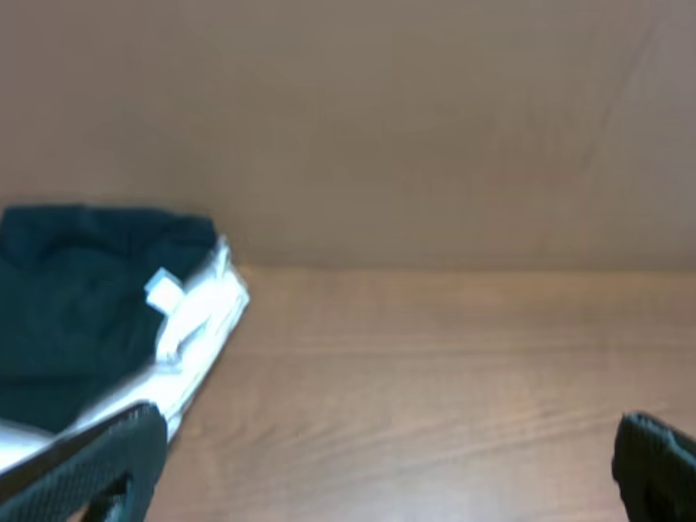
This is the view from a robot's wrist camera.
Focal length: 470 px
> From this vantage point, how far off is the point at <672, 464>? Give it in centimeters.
Roughly 7.2cm.
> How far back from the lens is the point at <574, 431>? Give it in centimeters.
Maybe 47.9cm.
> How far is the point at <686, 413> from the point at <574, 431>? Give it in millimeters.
It comes to 149mm.
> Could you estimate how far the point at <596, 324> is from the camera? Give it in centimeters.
Close to 61.5cm.
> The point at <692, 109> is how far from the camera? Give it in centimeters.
The point at <692, 109> sits about 53.3cm away.
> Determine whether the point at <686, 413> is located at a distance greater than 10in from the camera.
yes
